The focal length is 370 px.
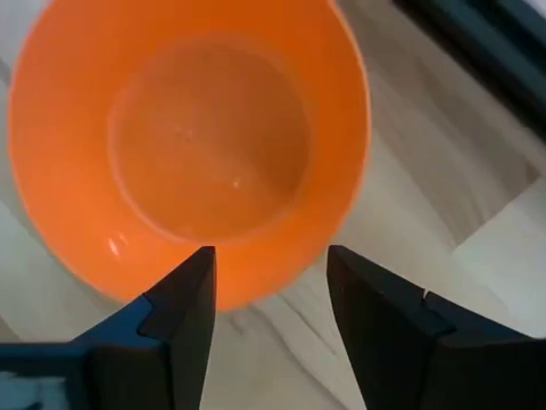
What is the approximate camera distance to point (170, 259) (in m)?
0.148

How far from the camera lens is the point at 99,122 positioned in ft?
0.490

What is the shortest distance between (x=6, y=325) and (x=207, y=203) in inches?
4.86

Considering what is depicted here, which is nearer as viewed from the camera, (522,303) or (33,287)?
(522,303)

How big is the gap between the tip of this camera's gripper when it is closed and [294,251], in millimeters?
20

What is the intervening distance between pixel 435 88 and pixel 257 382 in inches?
5.59

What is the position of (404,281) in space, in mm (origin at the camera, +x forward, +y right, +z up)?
(85, 29, -17)

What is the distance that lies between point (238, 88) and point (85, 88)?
0.060 meters

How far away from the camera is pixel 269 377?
0.162 meters

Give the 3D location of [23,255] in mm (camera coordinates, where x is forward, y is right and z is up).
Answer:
(172, -123, -25)

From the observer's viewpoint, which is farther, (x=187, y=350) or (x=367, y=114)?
(x=367, y=114)

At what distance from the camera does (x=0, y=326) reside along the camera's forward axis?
0.578 ft

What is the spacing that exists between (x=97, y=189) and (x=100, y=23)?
6.3 cm

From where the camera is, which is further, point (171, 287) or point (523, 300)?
point (523, 300)

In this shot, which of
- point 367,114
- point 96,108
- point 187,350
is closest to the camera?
point 187,350

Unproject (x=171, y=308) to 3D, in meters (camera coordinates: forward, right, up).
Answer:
(0.067, -0.019, -0.019)

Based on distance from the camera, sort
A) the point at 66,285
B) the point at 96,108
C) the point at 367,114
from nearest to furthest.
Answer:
the point at 367,114 → the point at 96,108 → the point at 66,285

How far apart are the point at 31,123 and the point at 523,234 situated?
0.185 m

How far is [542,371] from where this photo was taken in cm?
4.4

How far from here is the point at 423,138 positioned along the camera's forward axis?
0.148 meters

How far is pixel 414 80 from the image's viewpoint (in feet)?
0.483

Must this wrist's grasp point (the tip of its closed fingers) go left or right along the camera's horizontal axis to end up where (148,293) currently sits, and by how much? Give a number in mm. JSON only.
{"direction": "left", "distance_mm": 27}

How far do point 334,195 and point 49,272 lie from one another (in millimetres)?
141

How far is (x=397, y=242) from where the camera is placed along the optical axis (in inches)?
6.00

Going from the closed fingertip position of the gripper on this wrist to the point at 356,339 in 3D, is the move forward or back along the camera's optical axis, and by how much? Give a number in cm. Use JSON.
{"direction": "back", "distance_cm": 2.1}

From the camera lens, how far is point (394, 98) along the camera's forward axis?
149 millimetres

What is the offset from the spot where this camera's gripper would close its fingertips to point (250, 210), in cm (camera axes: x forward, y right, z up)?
(4.7, -1.2, 1.6)
